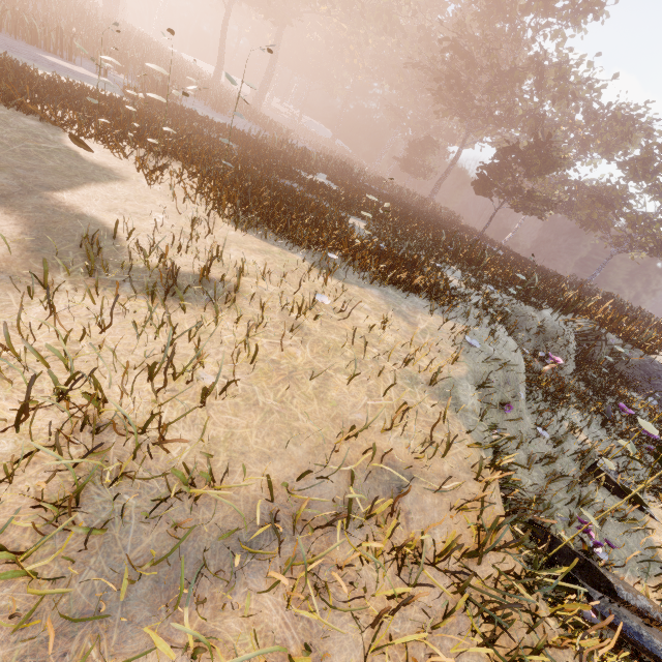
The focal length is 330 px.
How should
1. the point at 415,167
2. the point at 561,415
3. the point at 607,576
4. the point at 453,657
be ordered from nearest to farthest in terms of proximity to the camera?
1. the point at 453,657
2. the point at 607,576
3. the point at 561,415
4. the point at 415,167

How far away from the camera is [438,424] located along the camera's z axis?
11.9ft

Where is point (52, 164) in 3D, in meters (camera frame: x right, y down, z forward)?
(-4.43, -2.64, 5.26)

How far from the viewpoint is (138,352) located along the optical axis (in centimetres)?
305

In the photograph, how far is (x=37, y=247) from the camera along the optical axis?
149 inches

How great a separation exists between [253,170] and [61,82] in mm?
5231

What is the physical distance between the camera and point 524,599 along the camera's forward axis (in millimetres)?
2291

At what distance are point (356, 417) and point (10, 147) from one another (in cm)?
667

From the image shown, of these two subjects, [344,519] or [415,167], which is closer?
[344,519]

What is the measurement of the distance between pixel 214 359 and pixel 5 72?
876 centimetres

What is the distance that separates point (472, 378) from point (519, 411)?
1.75m

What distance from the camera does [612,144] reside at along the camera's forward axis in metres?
40.5

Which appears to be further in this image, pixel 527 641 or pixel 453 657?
pixel 527 641

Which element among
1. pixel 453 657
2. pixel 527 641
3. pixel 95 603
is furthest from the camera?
pixel 527 641

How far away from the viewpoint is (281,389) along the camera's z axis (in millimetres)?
3201

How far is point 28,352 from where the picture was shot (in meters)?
2.70

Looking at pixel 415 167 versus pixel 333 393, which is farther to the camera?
pixel 415 167

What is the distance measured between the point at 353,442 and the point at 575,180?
167 feet

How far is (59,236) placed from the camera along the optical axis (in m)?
4.08

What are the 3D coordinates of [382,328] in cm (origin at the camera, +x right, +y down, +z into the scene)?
(76, -4, 491)

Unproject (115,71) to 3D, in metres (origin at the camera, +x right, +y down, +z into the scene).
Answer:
(-13.34, -16.02, 20.47)

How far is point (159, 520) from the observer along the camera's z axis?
2.02m

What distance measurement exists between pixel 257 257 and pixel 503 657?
522 centimetres
